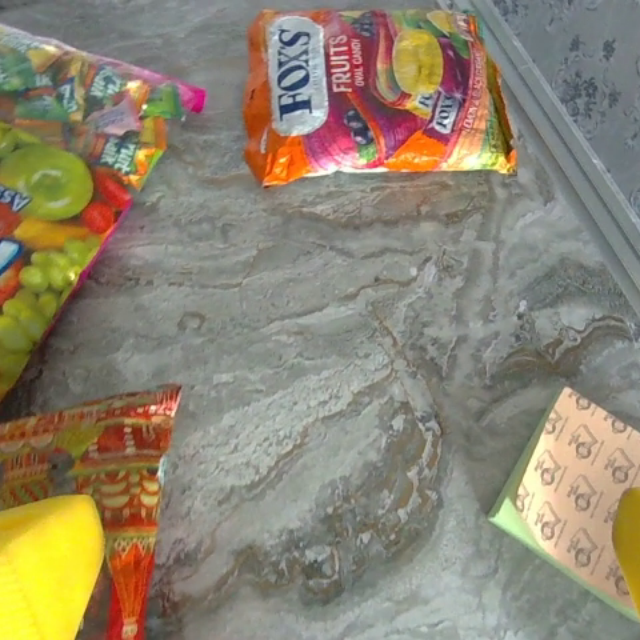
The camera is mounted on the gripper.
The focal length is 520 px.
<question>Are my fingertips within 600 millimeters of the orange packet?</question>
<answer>Yep</answer>
